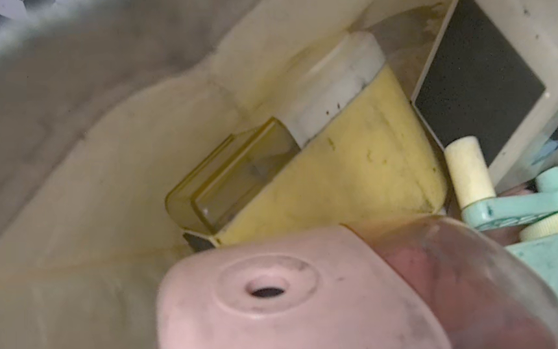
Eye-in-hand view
The real-world distance between point (389, 176) and point (457, 158) is approximately 24 mm.
In camera coordinates, point (426, 332) has a depth of 74 mm.
In this image, the depth of point (389, 176) is roughly 162 mm.
The camera sees point (525, 188) at a depth of 167 mm.
The actual distance between point (534, 115) and point (525, 188) is close to 40 mm.
